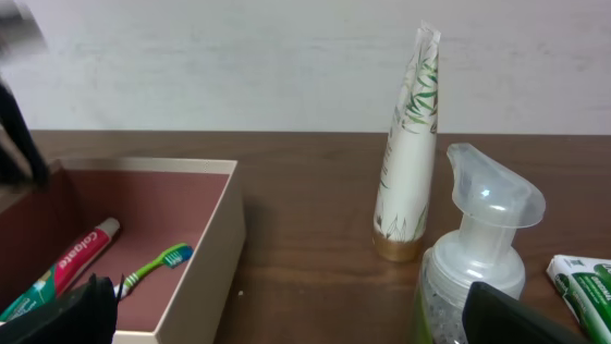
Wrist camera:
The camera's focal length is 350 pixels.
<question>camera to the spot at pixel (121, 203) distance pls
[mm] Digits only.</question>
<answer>361</answer>
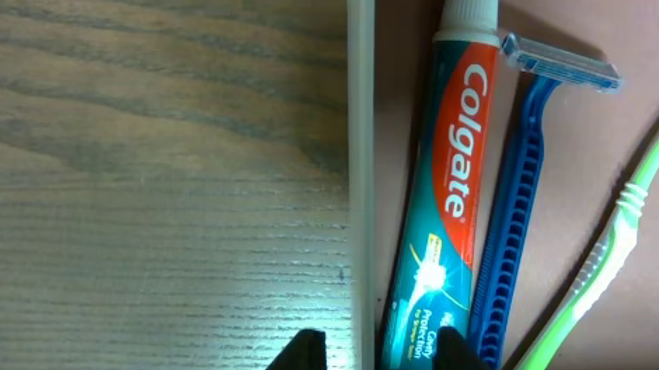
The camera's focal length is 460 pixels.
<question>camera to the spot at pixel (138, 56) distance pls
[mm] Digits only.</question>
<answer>157</answer>
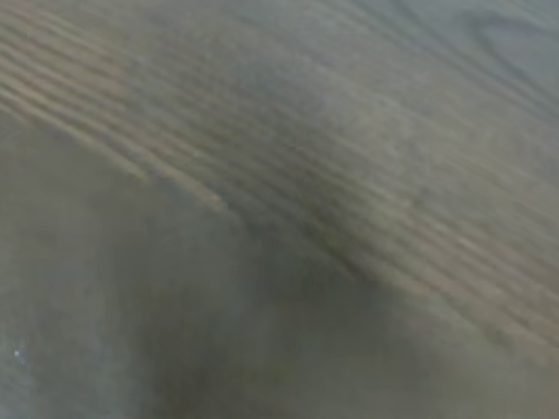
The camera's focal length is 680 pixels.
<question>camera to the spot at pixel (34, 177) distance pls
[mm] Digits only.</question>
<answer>392</answer>
